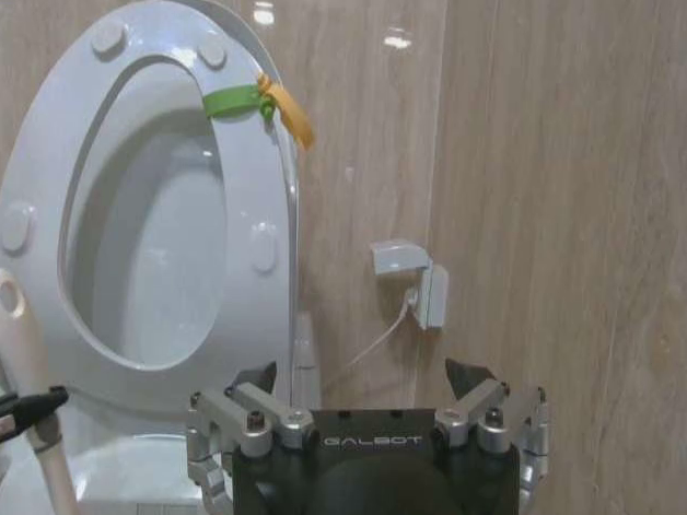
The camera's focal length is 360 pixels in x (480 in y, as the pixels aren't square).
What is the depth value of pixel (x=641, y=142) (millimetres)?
319 millimetres or so.
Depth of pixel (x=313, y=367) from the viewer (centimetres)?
Pixel (x=313, y=367) sits about 61.0 centimetres away.
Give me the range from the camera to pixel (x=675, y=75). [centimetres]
I'd say 29.3 centimetres.
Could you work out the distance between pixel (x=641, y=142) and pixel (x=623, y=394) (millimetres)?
My estimate is 174 millimetres.
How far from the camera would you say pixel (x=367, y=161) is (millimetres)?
Somewhere near 831 millimetres.
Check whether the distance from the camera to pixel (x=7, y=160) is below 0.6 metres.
No.
